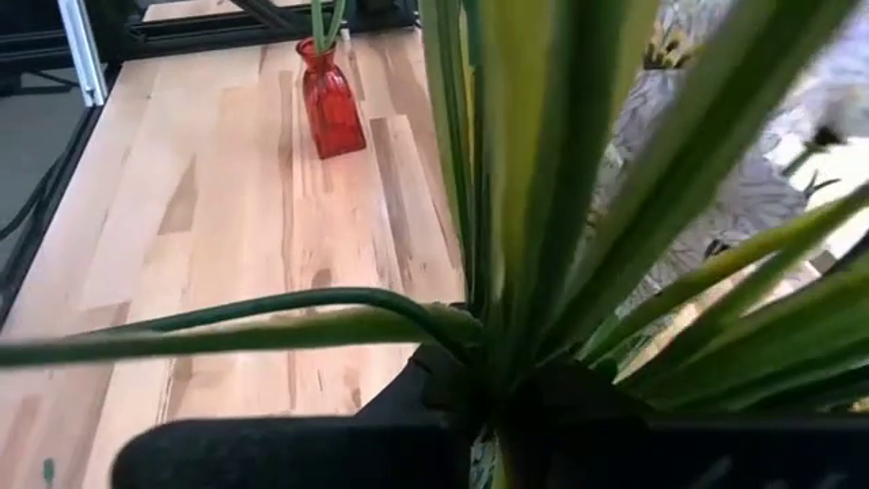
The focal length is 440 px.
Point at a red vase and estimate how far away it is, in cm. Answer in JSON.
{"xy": [330, 103], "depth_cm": 44.3}
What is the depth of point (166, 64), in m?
0.599
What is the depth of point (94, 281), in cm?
37.1
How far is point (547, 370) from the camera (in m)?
0.070
